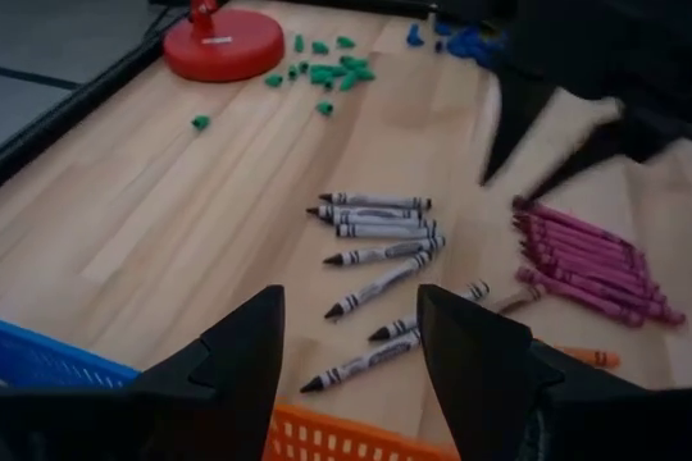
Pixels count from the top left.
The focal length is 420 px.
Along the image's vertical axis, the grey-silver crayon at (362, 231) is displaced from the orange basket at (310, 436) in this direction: up.
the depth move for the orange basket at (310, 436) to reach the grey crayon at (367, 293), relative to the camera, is farther
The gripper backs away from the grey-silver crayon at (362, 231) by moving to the left.
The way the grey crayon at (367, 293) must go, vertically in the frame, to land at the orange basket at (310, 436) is down.
